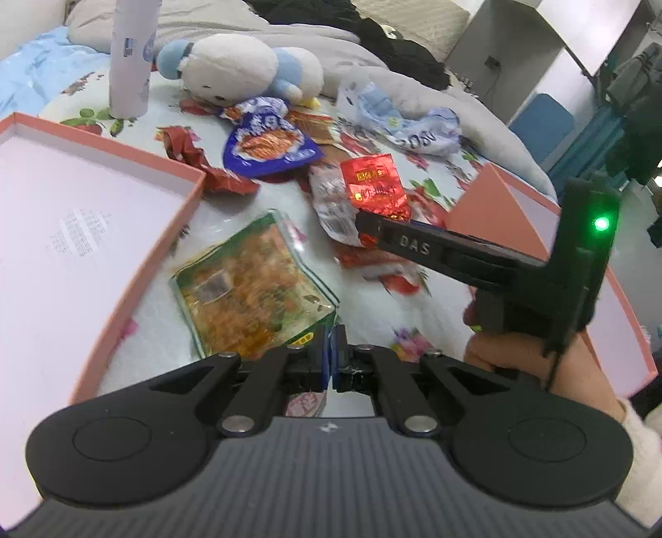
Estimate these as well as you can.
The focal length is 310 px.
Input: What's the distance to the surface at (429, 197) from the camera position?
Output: 474 mm
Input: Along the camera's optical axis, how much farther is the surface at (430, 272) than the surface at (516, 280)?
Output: 210 mm
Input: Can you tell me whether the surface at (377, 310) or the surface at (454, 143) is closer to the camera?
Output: The surface at (377, 310)
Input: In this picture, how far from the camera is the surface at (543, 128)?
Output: 1404 mm
